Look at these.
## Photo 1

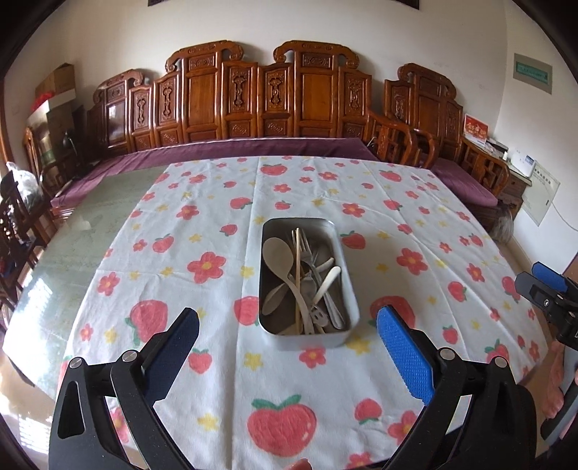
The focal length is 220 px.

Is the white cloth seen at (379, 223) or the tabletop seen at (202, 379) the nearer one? The tabletop
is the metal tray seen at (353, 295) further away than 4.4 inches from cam Yep
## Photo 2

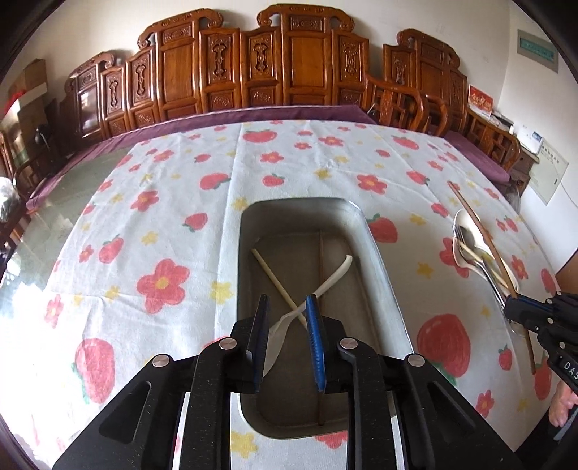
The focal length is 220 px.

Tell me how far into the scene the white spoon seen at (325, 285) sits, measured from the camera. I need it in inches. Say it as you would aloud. Nine inches
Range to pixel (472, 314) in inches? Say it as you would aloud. Eight inches
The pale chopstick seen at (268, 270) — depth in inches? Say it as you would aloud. Nine inches
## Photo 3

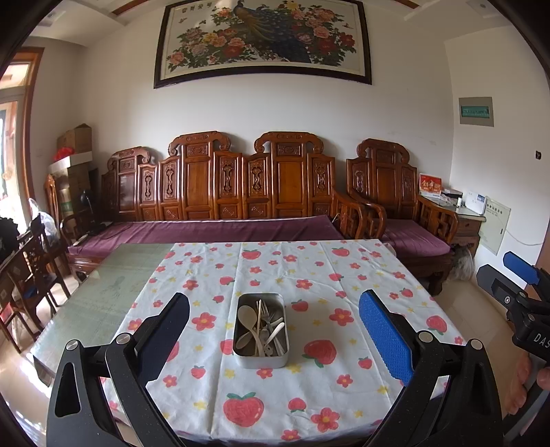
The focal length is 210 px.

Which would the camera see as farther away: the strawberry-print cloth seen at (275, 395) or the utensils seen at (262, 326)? The utensils
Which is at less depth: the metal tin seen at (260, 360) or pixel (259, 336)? The metal tin seen at (260, 360)
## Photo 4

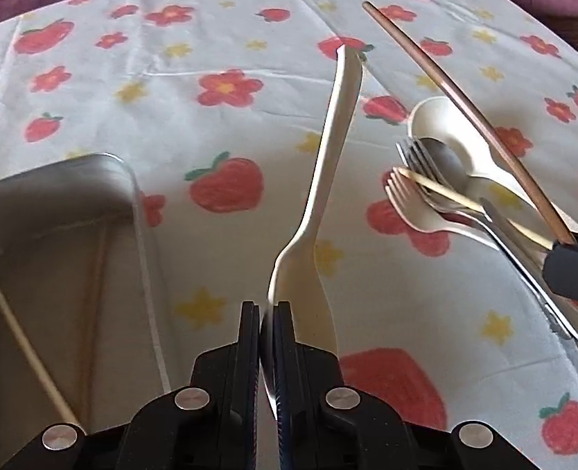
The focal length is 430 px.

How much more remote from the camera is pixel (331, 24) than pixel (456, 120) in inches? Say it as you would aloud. Five inches
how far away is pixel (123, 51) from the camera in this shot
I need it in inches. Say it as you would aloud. Fifteen inches
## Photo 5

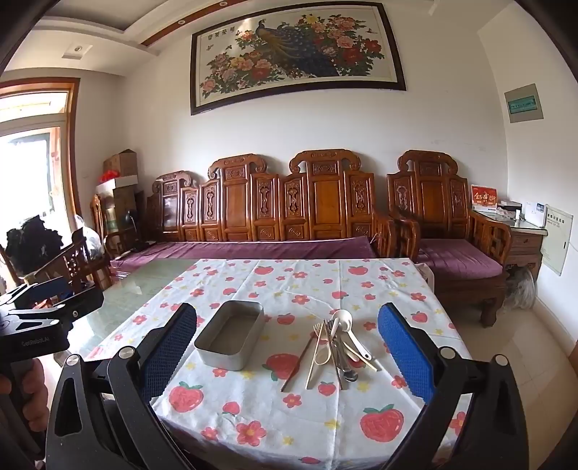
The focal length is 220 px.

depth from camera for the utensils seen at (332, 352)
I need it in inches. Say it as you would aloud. Eighteen inches
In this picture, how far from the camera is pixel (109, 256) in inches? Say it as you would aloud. Fifty-nine inches
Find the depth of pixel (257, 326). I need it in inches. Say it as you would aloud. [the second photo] Four inches
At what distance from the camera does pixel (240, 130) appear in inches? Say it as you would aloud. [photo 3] Fifty-eight inches
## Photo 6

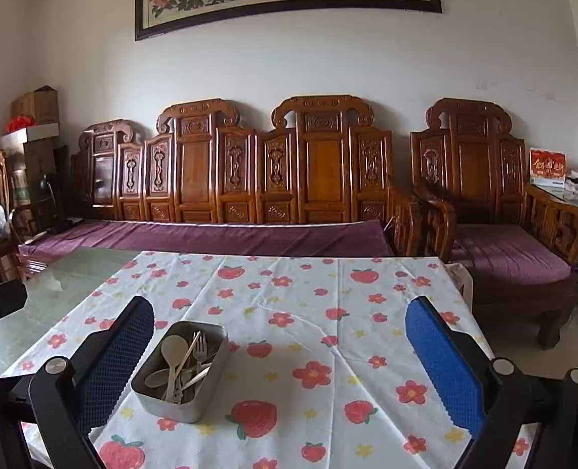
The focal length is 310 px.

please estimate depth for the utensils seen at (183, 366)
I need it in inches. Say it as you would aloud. Twenty inches
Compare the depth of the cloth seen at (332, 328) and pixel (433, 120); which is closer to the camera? The cloth seen at (332, 328)
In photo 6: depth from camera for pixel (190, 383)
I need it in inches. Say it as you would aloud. Nineteen inches
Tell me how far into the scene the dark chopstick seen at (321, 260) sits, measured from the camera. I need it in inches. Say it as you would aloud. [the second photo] Ten inches
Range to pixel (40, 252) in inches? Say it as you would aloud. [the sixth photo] Fifty-two inches
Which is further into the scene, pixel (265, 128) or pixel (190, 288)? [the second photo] Pixel (265, 128)
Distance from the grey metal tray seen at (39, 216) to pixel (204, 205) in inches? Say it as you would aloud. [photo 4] Four inches
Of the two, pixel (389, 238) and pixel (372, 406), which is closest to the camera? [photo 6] Pixel (372, 406)
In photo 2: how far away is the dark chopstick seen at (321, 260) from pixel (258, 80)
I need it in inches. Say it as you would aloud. Forty-four inches
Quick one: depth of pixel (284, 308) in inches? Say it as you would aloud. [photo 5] Twenty-six inches
